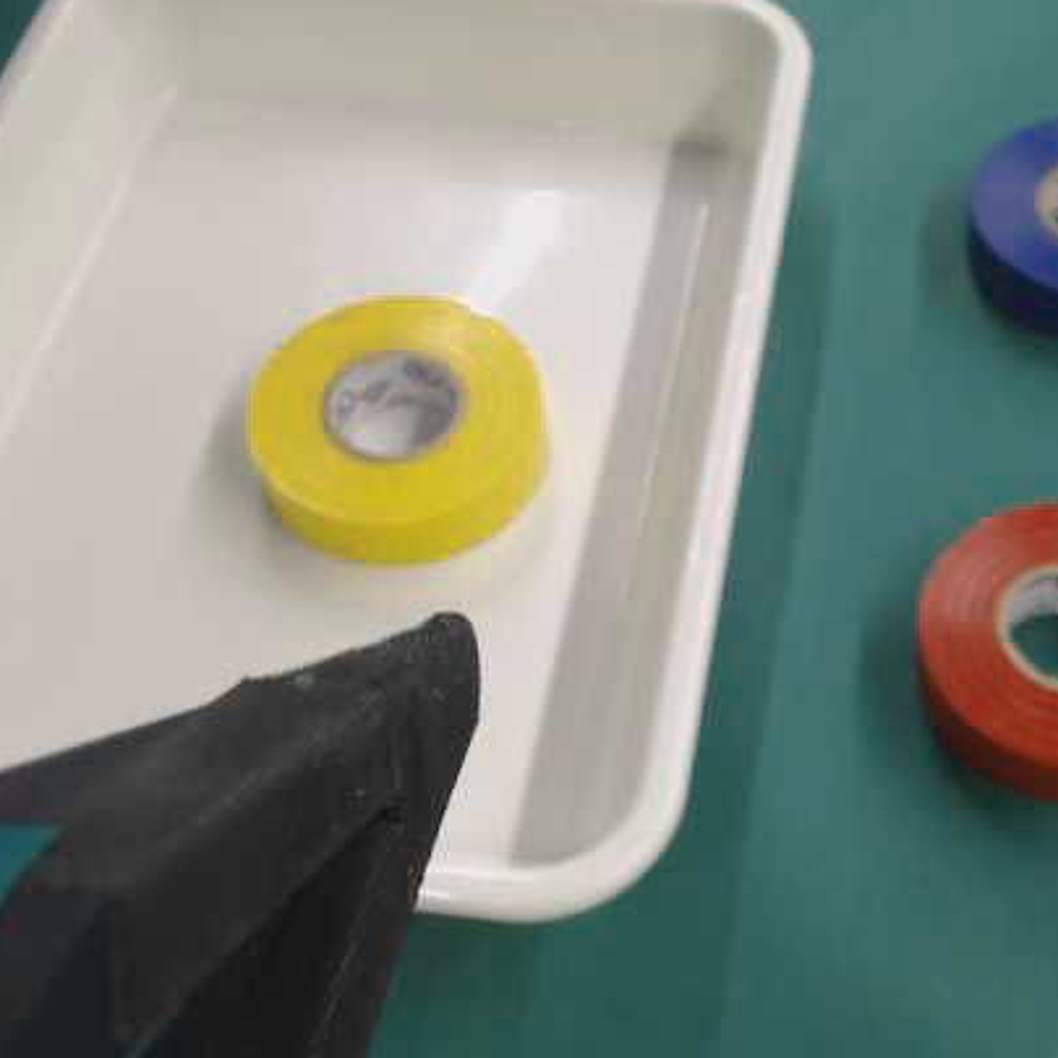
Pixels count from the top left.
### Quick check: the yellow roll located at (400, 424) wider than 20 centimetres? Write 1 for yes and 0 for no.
0

